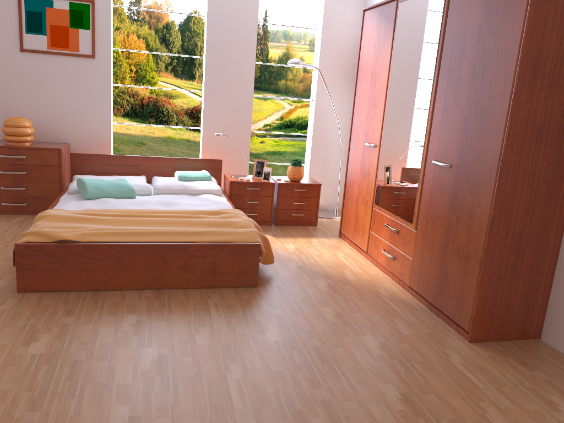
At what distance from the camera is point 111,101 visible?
4793mm

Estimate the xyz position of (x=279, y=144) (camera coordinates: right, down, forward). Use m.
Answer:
(-0.04, -0.99, 7.23)

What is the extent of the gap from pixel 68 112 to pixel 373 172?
2967 millimetres

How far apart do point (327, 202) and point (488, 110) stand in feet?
10.2

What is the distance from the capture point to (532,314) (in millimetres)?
2717

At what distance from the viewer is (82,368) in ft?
7.01

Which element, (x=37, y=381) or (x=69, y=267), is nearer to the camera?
(x=37, y=381)

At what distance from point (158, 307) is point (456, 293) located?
1.70 metres

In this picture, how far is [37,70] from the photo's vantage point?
4549mm

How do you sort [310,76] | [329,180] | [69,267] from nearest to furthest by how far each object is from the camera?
[69,267] < [329,180] < [310,76]

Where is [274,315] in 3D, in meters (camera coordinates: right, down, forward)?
(-0.04, 0.60, 2.80)

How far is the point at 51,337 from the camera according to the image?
7.80ft

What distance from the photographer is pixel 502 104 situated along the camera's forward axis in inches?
96.4

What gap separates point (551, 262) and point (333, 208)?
10.2 feet

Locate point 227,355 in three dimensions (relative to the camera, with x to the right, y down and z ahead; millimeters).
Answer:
(-260, 690, 2340)

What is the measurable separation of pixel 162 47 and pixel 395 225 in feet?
15.3

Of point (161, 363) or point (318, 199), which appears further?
point (318, 199)

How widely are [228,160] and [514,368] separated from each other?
3.52 m

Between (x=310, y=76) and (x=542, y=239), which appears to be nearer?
(x=542, y=239)

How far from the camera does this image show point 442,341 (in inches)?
104

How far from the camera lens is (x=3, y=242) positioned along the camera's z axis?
3675mm

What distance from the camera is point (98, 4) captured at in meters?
4.54

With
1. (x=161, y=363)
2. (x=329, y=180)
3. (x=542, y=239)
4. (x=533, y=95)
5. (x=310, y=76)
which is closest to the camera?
(x=161, y=363)
